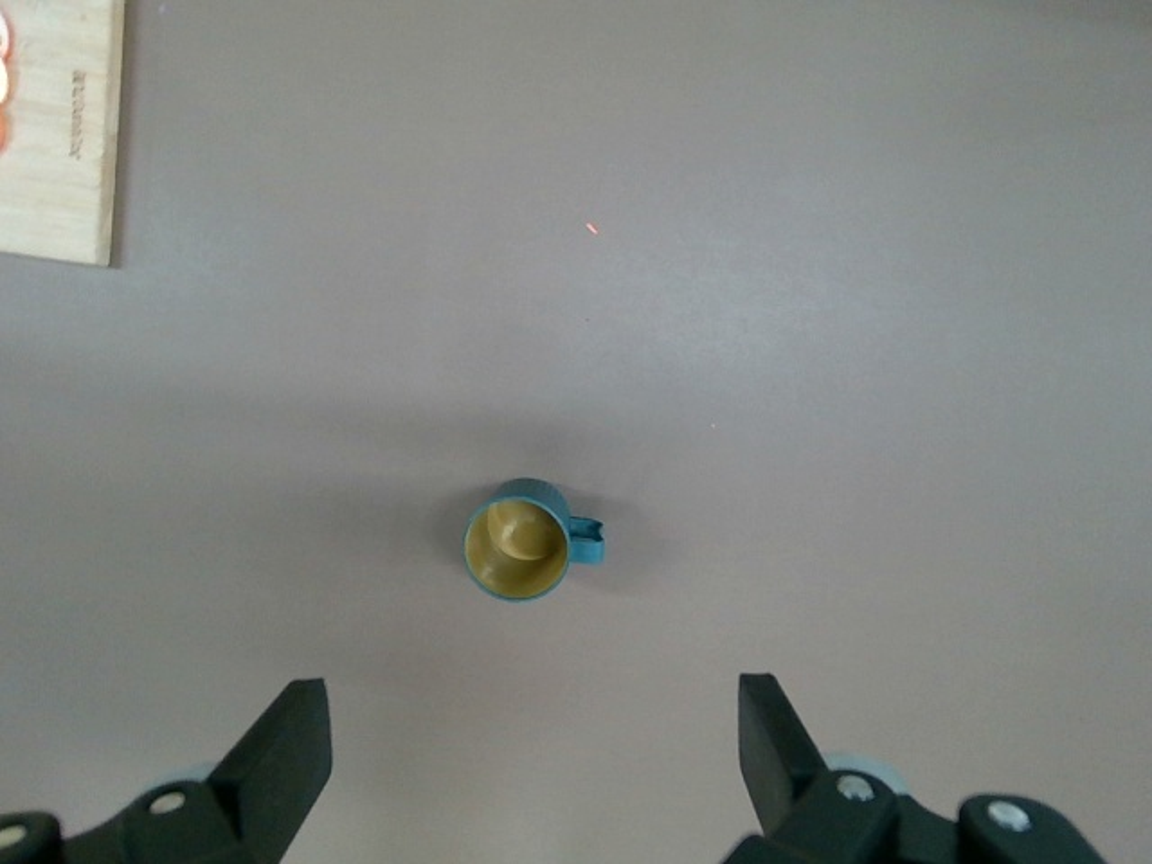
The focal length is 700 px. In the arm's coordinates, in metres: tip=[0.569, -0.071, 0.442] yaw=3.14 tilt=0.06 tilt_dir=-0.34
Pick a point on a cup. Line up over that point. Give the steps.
Cup: pixel (519, 542)
Going straight down, the gripper lands at: (593, 454)
Offset right in the picture ≈ -0.062 m
Offset up in the picture ≈ -0.070 m
Picture right, in the arm's axes = (cos(yaw), sin(yaw)) = (cos(3.14), sin(3.14)) = (-1.000, 0.002)
Picture up, in the arm's axes = (-sin(yaw), cos(yaw)) = (-0.002, -1.000)
Move = offset right × picture right + offset up × picture up = -0.062 × (-1.000, 0.002) + (-0.070) × (-0.002, -1.000) = (0.062, 0.070) m
Target = tip + move = (0.569, -0.071) + (0.062, 0.070) = (0.631, -0.001) m
Length of the move = √(0.062² + 0.070²) = 0.094 m
Lined up before moving (within 0.02 m)? 0.094 ≥ 0.02, so no
